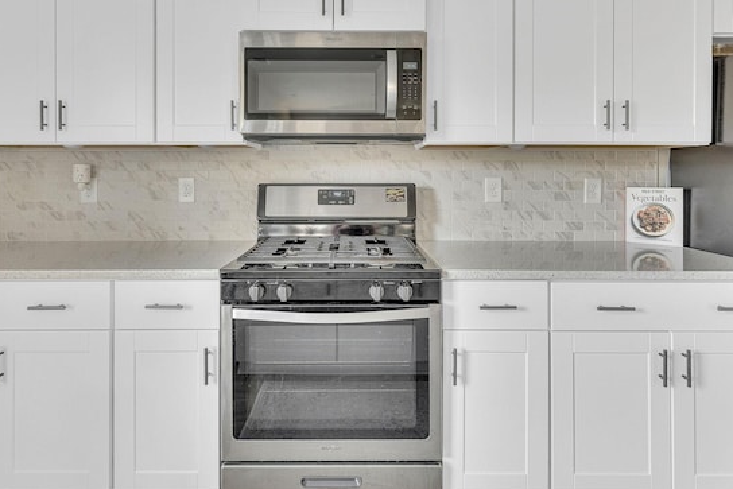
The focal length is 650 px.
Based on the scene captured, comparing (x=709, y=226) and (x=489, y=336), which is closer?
(x=489, y=336)

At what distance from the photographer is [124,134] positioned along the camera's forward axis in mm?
2422

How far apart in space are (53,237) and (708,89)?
8.87 ft

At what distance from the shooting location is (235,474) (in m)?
2.07

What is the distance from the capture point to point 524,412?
2.12 meters

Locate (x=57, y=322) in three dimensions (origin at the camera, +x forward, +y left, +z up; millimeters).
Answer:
(2091, 1005, -254)

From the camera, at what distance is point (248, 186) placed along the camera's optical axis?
2786mm

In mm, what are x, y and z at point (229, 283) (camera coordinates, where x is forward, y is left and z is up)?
(2054, 435, -124)

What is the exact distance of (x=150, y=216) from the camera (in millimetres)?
2783

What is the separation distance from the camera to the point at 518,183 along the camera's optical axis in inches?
110

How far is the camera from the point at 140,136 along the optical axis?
2421 mm

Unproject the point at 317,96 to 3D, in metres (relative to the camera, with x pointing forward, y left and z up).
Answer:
(2.40, 0.18, 0.55)

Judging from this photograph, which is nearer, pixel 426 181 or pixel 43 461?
pixel 43 461

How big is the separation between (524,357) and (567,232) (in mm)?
890

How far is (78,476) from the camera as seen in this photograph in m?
2.12

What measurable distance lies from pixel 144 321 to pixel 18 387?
46 centimetres

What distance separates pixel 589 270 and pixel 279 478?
1.21 meters

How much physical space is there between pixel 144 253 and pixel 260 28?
3.11 feet

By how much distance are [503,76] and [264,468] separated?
5.34ft

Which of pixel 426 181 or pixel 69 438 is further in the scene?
pixel 426 181

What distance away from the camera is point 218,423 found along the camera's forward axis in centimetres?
211
